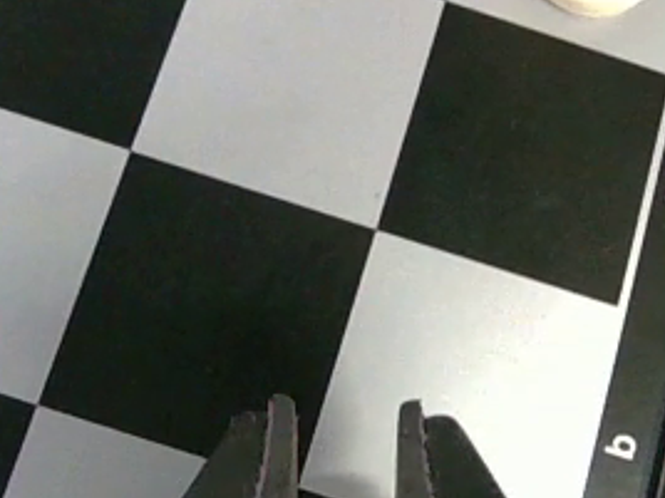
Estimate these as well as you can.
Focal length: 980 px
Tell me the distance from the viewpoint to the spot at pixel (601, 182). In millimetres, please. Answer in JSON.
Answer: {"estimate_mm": 124}
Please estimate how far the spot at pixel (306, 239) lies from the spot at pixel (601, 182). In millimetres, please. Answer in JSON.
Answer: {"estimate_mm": 38}
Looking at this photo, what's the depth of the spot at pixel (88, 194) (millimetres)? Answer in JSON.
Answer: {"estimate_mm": 118}
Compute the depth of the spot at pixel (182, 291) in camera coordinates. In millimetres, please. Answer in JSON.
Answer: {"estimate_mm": 118}
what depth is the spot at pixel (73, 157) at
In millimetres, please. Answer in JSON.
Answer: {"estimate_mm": 118}
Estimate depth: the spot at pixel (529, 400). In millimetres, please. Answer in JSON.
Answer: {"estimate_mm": 120}
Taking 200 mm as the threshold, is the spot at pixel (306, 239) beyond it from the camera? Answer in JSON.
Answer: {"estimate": false}
